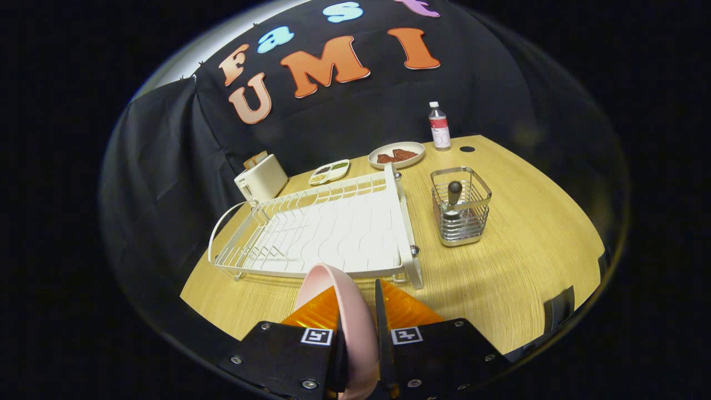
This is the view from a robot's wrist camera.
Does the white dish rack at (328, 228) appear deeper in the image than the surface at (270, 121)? No.
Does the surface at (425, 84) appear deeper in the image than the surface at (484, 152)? Yes.
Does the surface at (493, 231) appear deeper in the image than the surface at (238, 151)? No.
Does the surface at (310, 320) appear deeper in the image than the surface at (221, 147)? No.
